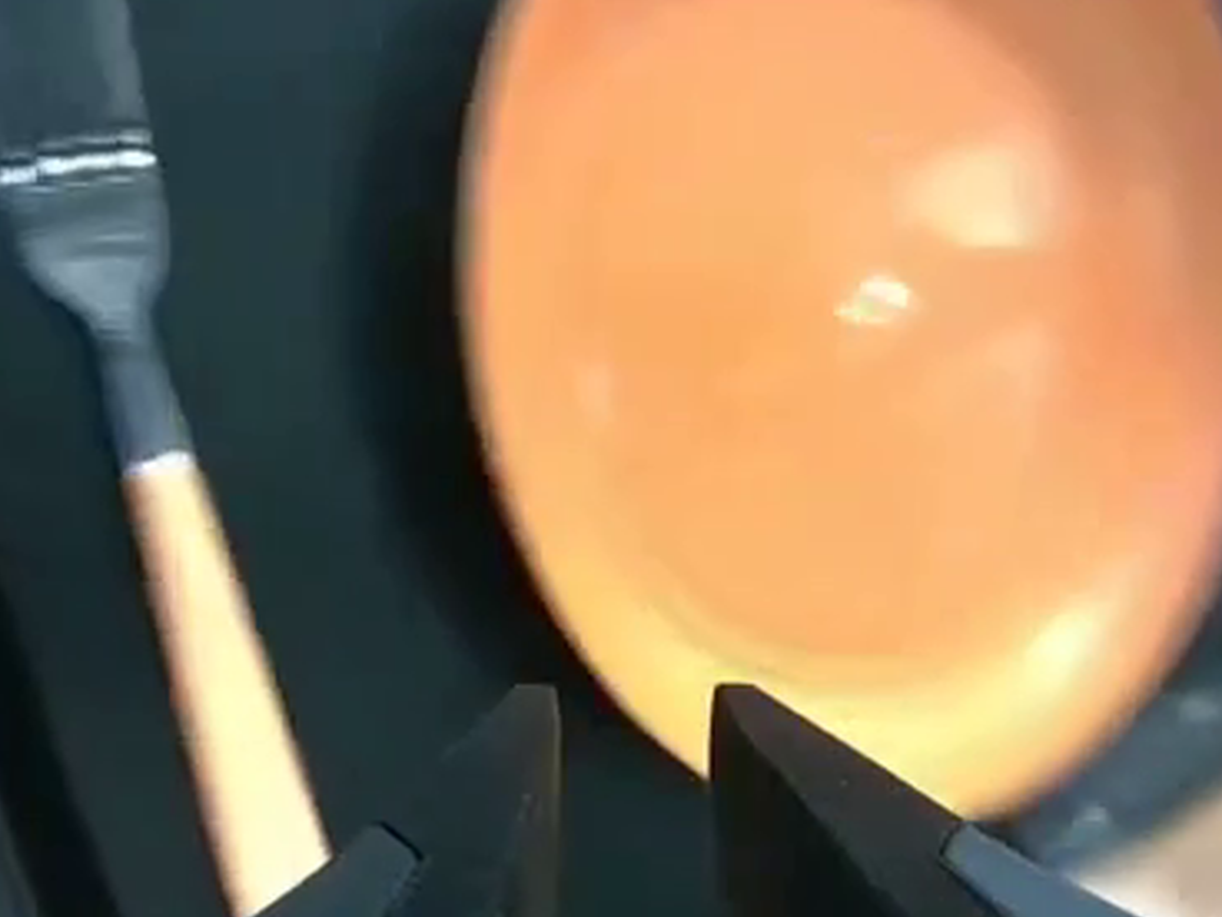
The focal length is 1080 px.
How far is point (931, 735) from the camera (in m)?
0.28
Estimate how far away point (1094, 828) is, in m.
0.33
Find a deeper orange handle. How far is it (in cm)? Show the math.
Position in the image: (257, 809)
Endpoints: (175, 695), (268, 668)
Size in pixels = √((268 − 175)² + (695 − 668)²) = 97 px
Physical size ≈ 1.7 cm
Depth = focal length × physical size / size in pixels = 1080 × 1.7 / 97 = 18.9 cm
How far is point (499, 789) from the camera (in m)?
0.08
